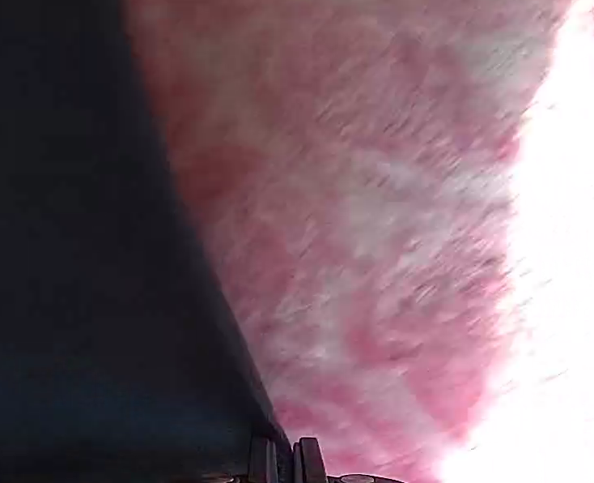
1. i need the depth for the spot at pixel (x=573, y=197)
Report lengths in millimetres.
342 millimetres.
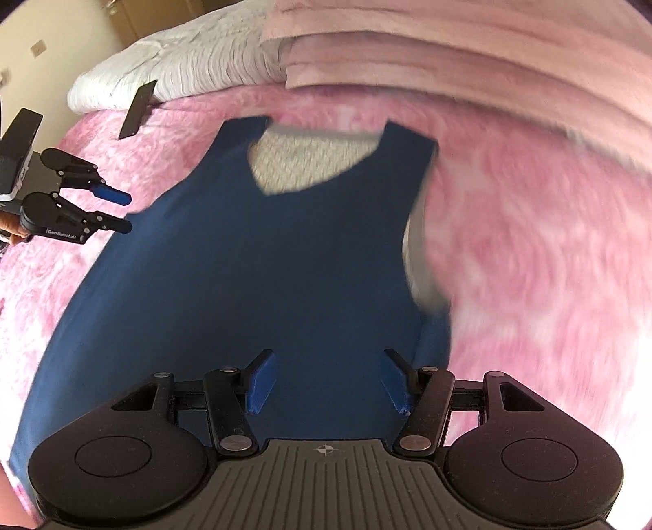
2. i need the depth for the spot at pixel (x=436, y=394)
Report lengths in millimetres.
81 millimetres.
